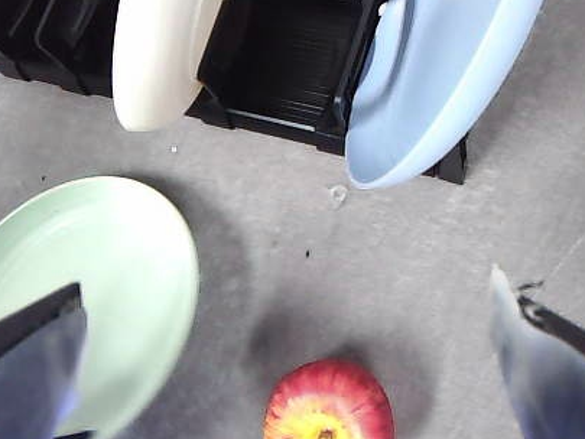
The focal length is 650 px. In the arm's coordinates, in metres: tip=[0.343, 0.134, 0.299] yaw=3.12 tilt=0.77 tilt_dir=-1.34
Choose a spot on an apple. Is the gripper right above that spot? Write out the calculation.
Apple: at (328, 412)
Where the gripper would land: (398, 387)
Error right in the image ≈ -0.032 m
Error up in the image ≈ -0.015 m
Image right, in the arm's axes = (cos(yaw), sin(yaw)) = (cos(3.12), sin(3.12)) = (-1.000, 0.022)
Image up, in the arm's axes = (-sin(yaw), cos(yaw)) = (-0.022, -1.000)
Move = error right × image right + error up × image up = -0.032 × (-1.000, 0.022) + (-0.015) × (-0.022, -1.000) = (0.032, 0.014) m
Goal = tip + move = (0.343, 0.134) + (0.032, 0.014) = (0.375, 0.148) m
Distance to move = √(0.032² + 0.014²) = 0.035 m
Lined up (within 0.02 m)? 0.035 ≥ 0.02, so no
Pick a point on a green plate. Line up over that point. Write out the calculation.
Green plate: at (106, 234)
Where the gripper would land: (398, 387)
Error right in the image ≈ -0.201 m
Error up in the image ≈ 0.105 m
Image right, in the arm's axes = (cos(yaw), sin(yaw)) = (cos(3.12), sin(3.12)) = (-1.000, 0.022)
Image up, in the arm's axes = (-sin(yaw), cos(yaw)) = (-0.022, -1.000)
Move = error right × image right + error up × image up = -0.201 × (-1.000, 0.022) + 0.105 × (-0.022, -1.000) = (0.199, -0.109) m
Goal = tip + move = (0.343, 0.134) + (0.199, -0.109) = (0.542, 0.025) m
Distance to move = √(0.199² + (-0.109)²) = 0.227 m
Lined up before moving (within 0.02 m)? 0.227 ≥ 0.02, so no
